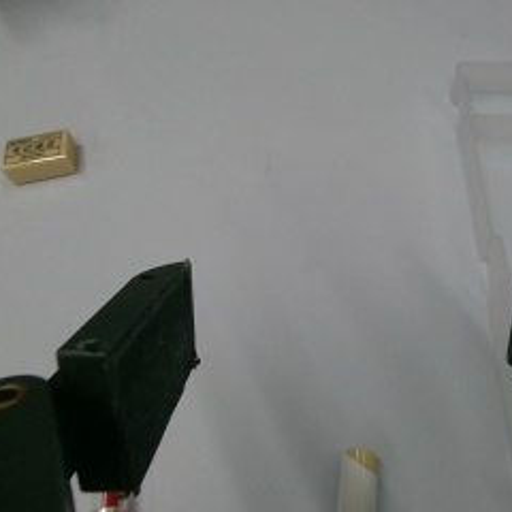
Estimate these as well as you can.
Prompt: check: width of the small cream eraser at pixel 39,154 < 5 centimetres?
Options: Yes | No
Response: Yes

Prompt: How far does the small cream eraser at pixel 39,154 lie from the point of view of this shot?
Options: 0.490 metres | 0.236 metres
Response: 0.236 metres

